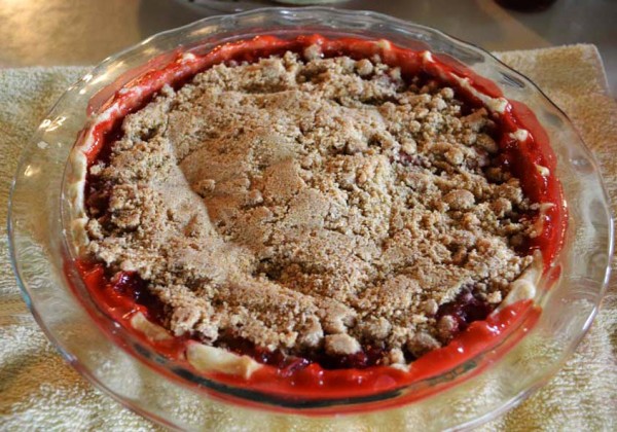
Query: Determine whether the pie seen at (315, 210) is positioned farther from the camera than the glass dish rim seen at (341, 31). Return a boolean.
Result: False
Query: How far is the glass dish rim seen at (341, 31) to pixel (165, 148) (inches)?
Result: 4.8 inches
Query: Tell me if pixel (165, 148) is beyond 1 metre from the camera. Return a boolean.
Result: False
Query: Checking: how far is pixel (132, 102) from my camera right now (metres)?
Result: Approximately 0.517 metres.
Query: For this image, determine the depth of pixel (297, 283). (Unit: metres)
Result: I'd say 0.455 metres.
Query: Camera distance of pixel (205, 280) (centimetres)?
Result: Depth: 45.4 centimetres.
